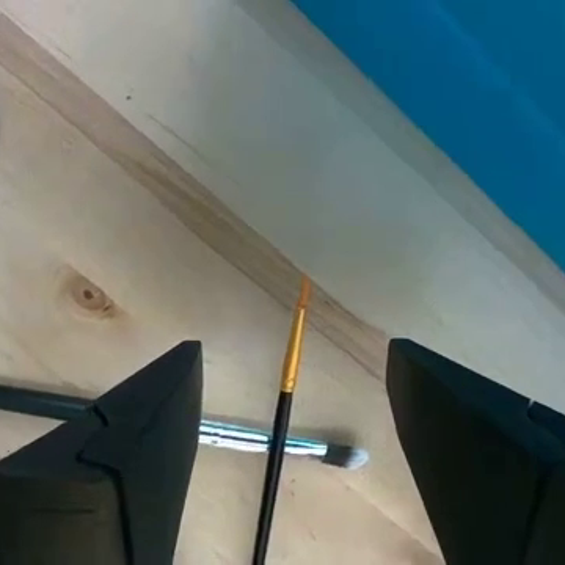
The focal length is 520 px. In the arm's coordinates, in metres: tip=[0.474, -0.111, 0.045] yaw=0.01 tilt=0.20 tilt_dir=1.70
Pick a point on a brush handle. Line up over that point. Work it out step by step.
Brush handle: at (280, 433)
Where the gripper would land: (295, 314)
Offset right in the image ≈ -0.004 m
Offset up in the image ≈ -0.039 m
Image right, in the arm's axes = (cos(yaw), sin(yaw)) = (cos(0.01), sin(0.01)) = (1.000, 0.010)
Image up, in the arm's axes = (-sin(yaw), cos(yaw)) = (-0.010, 1.000)
Move = offset right × image right + offset up × image up = -0.004 × (1.000, 0.010) + (-0.039) × (-0.010, 1.000) = (-0.004, -0.039) m
Goal = tip + move = (0.474, -0.111) + (-0.004, -0.039) = (0.470, -0.150) m
Length of the move = √((-0.004)² + (-0.039)²) = 0.039 m
Already lined up (within 0.02 m)? 0.039 ≥ 0.02, so no
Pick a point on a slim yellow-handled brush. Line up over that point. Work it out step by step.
Slim yellow-handled brush: at (294, 353)
Where the gripper would land: (295, 314)
Offset right in the image ≈ 0.000 m
Offset up in the image ≈ -0.013 m
Image right, in the arm's axes = (cos(yaw), sin(yaw)) = (cos(0.01), sin(0.01)) = (1.000, 0.010)
Image up, in the arm's axes = (-sin(yaw), cos(yaw)) = (-0.010, 1.000)
Move = offset right × image right + offset up × image up = 0.000 × (1.000, 0.010) + (-0.013) × (-0.010, 1.000) = (0.000, -0.013) m
Goal = tip + move = (0.474, -0.111) + (0.000, -0.013) = (0.474, -0.124) m
Length of the move = √(0.000² + (-0.013)²) = 0.013 m
Already lined up (within 0.02 m)? 0.013 < 0.02, so yes
